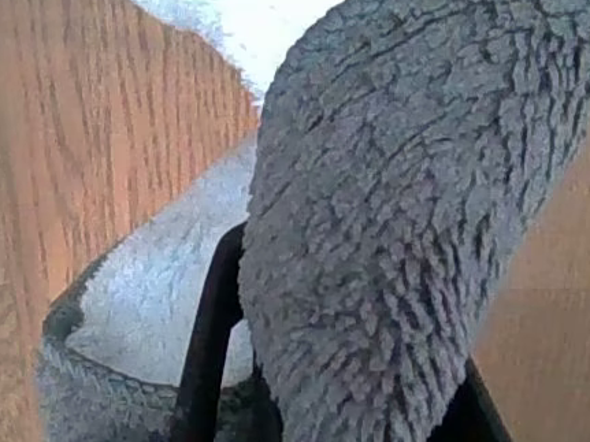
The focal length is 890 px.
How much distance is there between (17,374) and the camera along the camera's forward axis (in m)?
0.50

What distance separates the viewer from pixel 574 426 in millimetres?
534

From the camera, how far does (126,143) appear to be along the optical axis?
460mm

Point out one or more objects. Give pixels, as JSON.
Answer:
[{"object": "grey terry cloth", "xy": [426, 143]}]

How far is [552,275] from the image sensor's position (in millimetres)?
500

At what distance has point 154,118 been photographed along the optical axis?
1.501ft

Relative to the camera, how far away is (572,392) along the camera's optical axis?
52.6 cm

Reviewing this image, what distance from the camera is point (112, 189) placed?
0.47m

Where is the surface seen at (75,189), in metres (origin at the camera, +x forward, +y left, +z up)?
(0.467, 0.117, 0.016)

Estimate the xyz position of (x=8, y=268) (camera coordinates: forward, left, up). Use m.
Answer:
(0.479, 0.158, -0.027)

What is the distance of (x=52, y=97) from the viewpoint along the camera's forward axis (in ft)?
1.48
